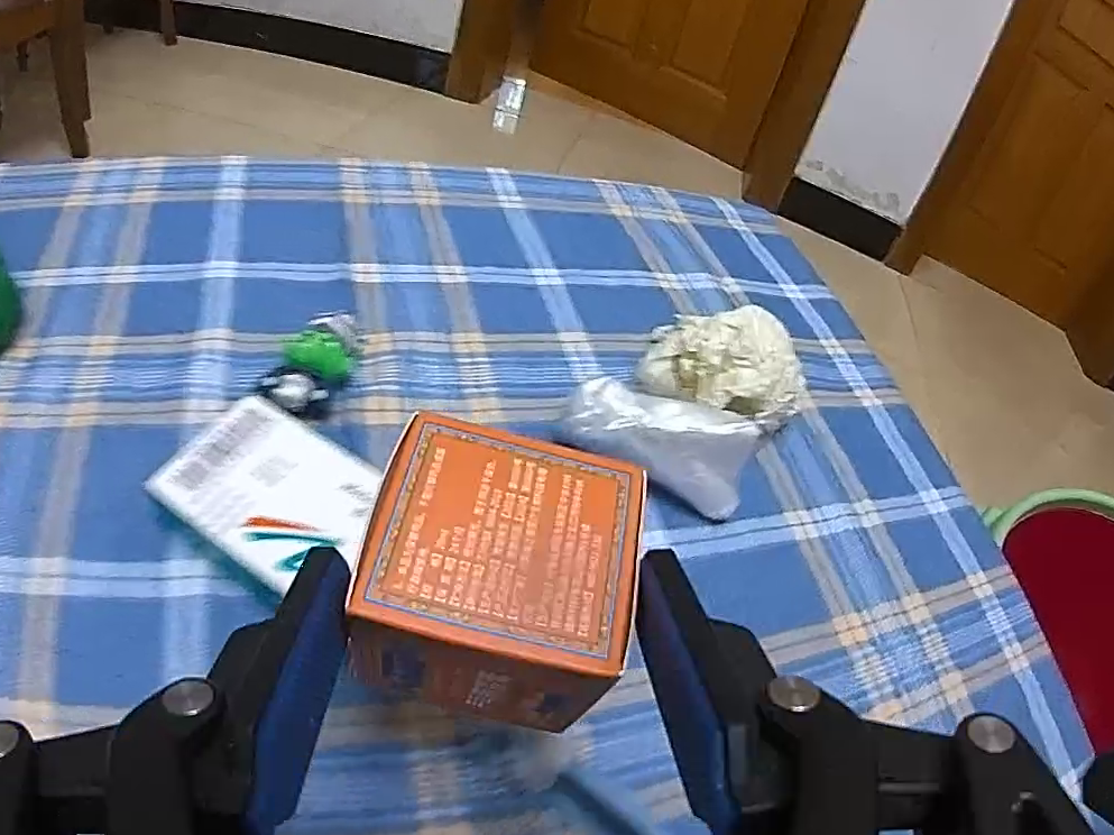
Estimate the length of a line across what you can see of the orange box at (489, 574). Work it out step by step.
True size: about 4.7 cm
Opposite edges: (363, 542), (631, 610)
Size in the image = sqrt((631 - 363)^2 + (610 - 542)^2) = 276 px
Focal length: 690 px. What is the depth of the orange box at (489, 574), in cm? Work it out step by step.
Distance from the camera = focal length * true size / size in the image = 690 * 4.7 / 276 = 11.8 cm
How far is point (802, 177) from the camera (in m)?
1.660
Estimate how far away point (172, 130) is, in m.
1.465
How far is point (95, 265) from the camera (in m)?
0.274
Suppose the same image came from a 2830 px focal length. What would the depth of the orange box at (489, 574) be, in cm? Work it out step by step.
Distance from the camera = focal length * true size / size in the image = 2830 * 4.7 / 276 = 48.2 cm
